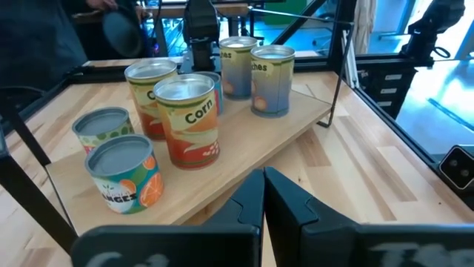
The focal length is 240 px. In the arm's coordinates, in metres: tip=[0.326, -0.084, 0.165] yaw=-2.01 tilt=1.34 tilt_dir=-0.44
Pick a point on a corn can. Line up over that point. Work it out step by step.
Corn can: at (189, 118)
Spot straight below the gripper: below the image
Offset right in the image ≈ -0.064 m
Offset up in the image ≈ 0.143 m
Image right, in the arm's axes = (cos(yaw), sin(yaw)) = (cos(-2.01), sin(-2.01)) = (-0.425, -0.905)
Image up, in the arm's axes = (-sin(yaw), cos(yaw)) = (0.905, -0.425)
Move = offset right × image right + offset up × image up = -0.064 × (-0.425, -0.905) + 0.143 × (0.905, -0.425) = (0.157, -0.003) m
Goal = tip + move = (0.326, -0.084) + (0.157, -0.003) = (0.483, -0.087) m
Distance to move = √(0.157² + (-0.003)²) = 0.157 m
Already lined up (within 0.02 m)? 0.157 ≥ 0.02, so no
